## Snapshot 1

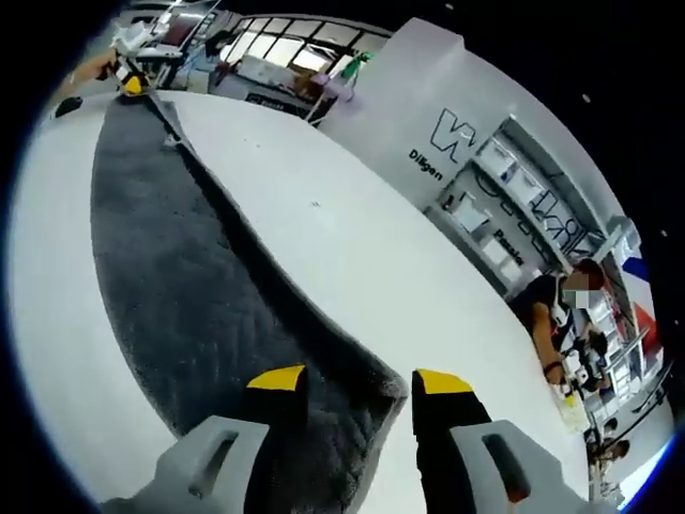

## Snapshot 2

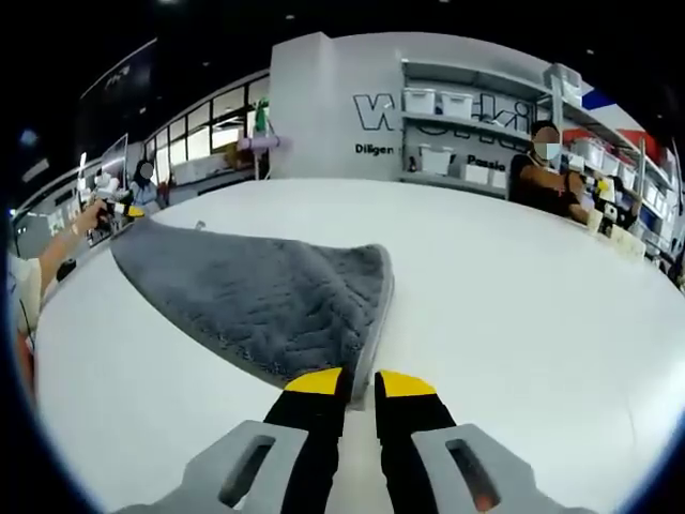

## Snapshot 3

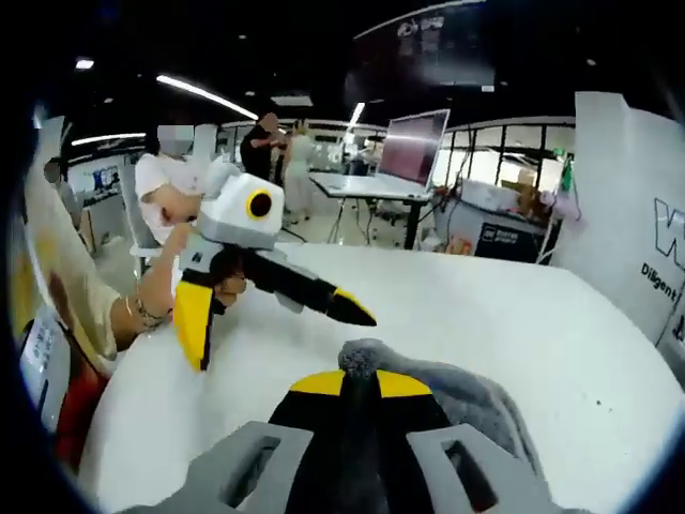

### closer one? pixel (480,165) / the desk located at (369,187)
desk located at (369,187)

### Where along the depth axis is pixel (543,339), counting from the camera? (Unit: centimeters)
25

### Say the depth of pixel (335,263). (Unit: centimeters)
42

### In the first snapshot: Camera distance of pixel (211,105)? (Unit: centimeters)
43

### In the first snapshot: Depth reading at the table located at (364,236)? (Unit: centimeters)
38

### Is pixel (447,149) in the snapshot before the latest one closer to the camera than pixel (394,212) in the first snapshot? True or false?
false

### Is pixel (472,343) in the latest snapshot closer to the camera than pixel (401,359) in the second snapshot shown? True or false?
false

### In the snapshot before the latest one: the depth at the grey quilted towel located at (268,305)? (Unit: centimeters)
18

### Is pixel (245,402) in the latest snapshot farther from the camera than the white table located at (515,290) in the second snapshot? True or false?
false

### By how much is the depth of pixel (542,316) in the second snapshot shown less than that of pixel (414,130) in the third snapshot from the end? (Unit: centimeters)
197

